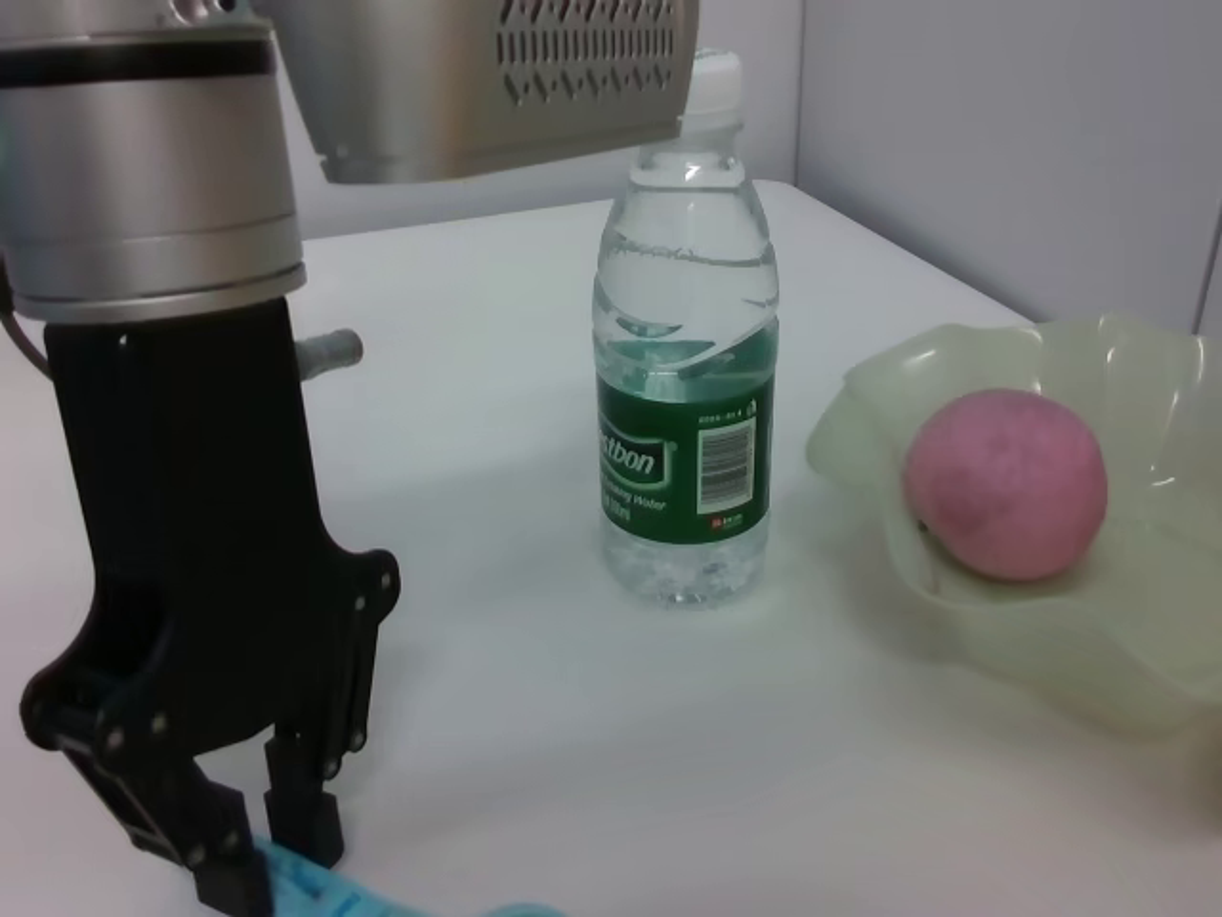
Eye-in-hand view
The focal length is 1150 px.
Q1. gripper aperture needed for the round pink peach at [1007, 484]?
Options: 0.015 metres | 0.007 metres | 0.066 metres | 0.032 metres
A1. 0.066 metres

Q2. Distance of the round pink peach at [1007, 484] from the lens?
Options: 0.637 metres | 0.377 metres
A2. 0.377 metres

